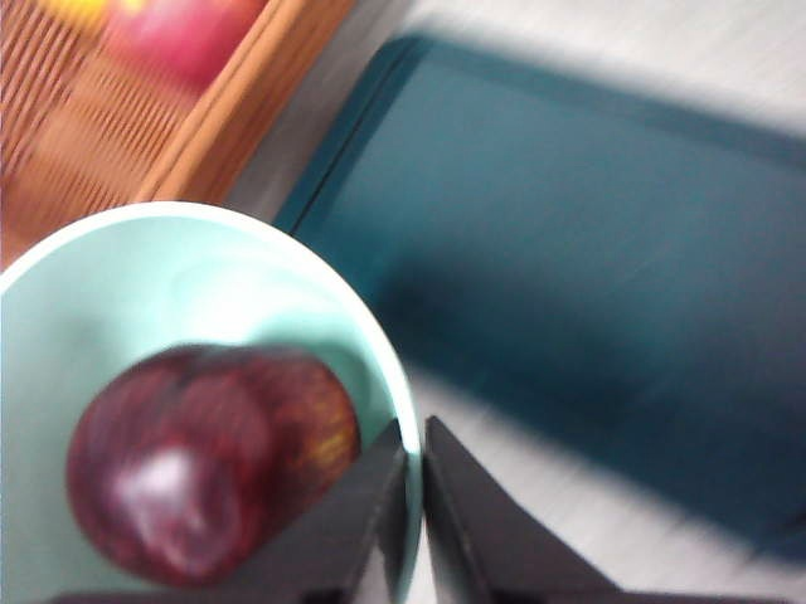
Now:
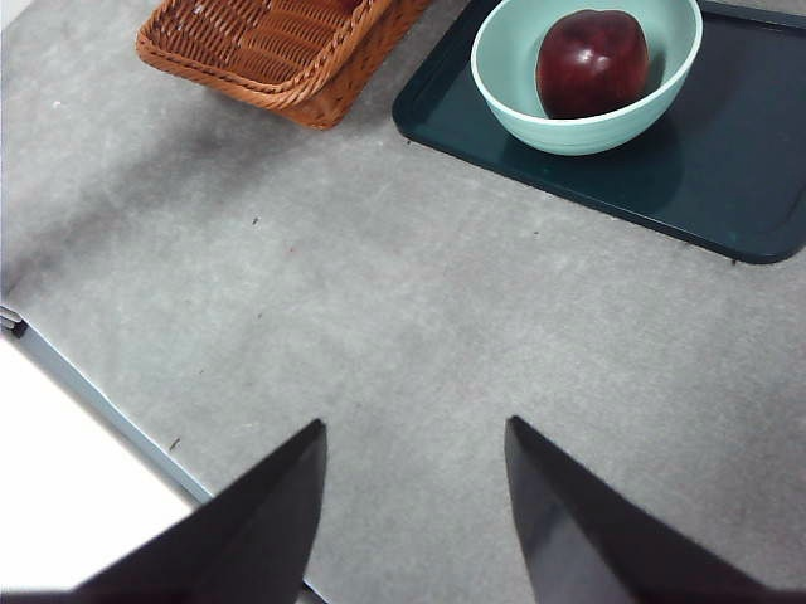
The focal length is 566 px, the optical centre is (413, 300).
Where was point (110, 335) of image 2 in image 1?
out of view
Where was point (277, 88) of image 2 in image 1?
hidden
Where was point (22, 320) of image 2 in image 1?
out of view
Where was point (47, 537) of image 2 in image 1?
out of view
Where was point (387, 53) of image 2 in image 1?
[242, 168]
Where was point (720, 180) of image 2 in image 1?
[725, 415]
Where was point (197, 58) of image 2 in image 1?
out of view
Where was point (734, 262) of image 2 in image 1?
[754, 556]
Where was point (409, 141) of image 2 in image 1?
hidden
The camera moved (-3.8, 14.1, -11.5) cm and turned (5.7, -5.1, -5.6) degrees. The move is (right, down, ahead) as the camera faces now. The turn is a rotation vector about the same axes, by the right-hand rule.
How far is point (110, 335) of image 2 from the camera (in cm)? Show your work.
Match in image 1: out of view, so can't triangulate
Depth by eye ≈ 39.7 cm
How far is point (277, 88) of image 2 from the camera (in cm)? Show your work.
Match in image 1: hidden, so can't triangulate
Depth by eye ≈ 36.0 cm
